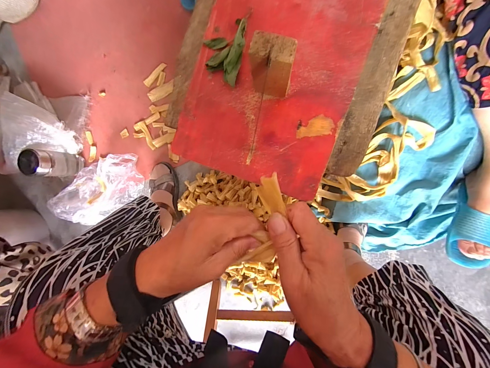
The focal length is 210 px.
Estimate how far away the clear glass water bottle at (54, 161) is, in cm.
65.6
